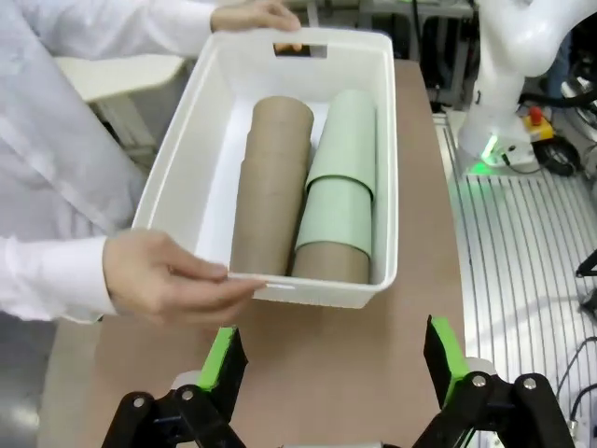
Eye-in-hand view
Question: From the camera's point of view, which is nearer: the point at column 413, row 67 or the point at column 367, row 60?
Answer: The point at column 367, row 60

Question: What's the spatial distance between the point at column 372, row 315 and the point at column 136, row 143 in mm? A rough figure will do.
Answer: Approximately 2196 millimetres

Question: How far away does the point at column 372, row 315 sit from the point where this was shot in mm? A rough figure will do.
Answer: Approximately 479 millimetres

Question: Please estimate how far the point at column 413, row 67 lies from the point at column 396, row 332. (in mm) A rough figure will do.
Answer: Approximately 689 millimetres

